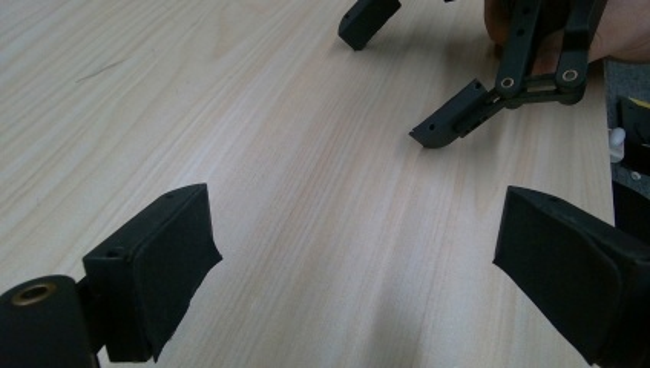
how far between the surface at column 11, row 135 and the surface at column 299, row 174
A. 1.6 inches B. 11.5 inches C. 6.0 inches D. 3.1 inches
C

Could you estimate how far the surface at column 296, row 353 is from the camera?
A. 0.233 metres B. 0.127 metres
B

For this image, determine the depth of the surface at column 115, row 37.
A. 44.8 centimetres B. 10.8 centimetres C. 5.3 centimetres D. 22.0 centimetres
D

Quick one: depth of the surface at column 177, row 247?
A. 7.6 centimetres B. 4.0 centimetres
A

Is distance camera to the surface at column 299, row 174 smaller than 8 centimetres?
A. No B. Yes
A

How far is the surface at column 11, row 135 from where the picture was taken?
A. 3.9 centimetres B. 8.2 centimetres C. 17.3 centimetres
C

